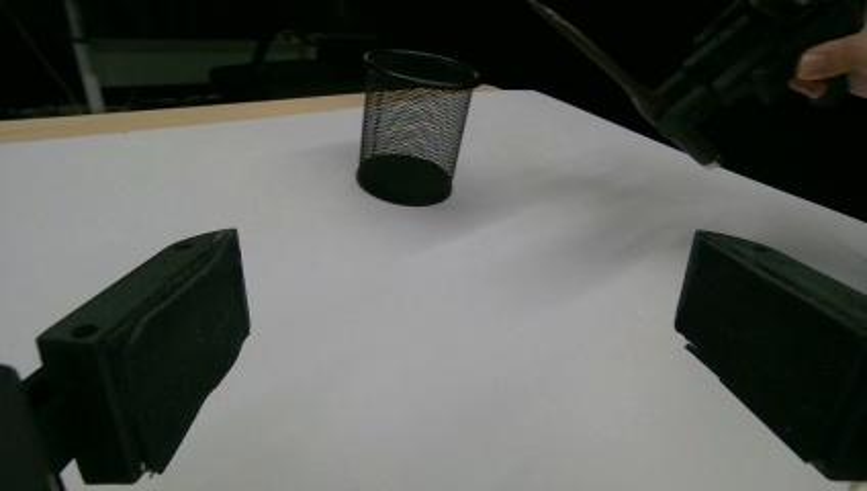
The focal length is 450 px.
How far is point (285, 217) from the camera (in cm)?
31.4
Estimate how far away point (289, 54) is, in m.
1.557
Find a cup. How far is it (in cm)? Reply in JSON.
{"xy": [422, 84], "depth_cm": 29.8}
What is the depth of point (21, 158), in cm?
31.4
